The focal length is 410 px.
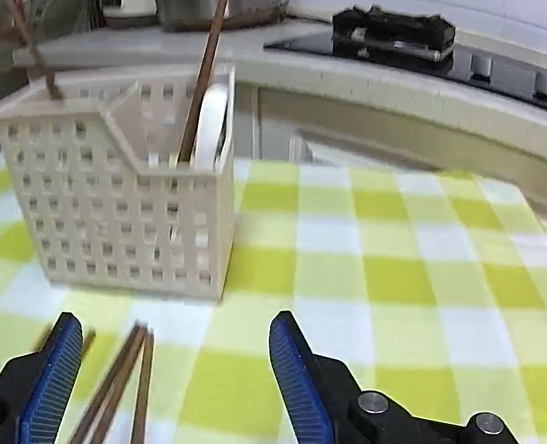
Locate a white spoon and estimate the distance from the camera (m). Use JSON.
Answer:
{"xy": [212, 128], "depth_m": 0.267}

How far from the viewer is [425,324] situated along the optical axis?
28.1cm

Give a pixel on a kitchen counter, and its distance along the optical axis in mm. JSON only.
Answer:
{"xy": [406, 75], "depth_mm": 516}

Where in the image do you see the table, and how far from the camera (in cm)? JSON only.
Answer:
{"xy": [472, 315], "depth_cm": 28.9}

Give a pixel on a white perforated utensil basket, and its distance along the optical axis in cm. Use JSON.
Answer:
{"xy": [124, 207], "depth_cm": 24.8}

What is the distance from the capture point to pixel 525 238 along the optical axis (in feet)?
1.235

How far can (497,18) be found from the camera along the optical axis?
2.690 feet

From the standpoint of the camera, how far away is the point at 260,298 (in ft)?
0.980

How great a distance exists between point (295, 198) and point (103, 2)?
968mm

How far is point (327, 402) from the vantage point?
0.082 meters

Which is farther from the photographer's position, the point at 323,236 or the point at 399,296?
the point at 323,236

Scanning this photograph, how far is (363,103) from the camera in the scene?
1.697 feet

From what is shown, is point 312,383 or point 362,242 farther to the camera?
point 362,242

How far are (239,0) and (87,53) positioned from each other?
0.355 meters

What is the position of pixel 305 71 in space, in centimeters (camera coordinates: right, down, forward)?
(5.1, -20.3, 54.0)

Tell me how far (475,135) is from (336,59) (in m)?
0.235

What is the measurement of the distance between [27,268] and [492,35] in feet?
3.501

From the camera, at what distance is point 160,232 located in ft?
0.831

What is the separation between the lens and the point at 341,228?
378 millimetres

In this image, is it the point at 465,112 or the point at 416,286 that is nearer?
the point at 416,286

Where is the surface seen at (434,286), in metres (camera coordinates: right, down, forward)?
(0.133, 0.050, 0.316)
